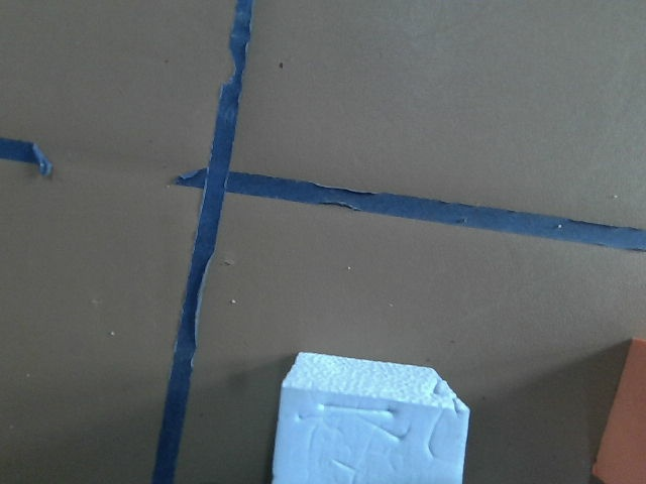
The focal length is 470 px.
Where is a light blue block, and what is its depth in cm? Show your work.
Pixel: (361, 420)
Edges: (279, 417), (466, 436)
Size in pixels = sqrt((466 - 279)^2 + (436 - 417)^2) = 188 px
Real size ≈ 5.7 cm
Distance from the camera = focal length * real size / size in pixels = 470 * 5.7 / 188 = 14.2 cm
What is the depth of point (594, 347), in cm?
20.1
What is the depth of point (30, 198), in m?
0.218
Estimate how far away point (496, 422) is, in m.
0.201
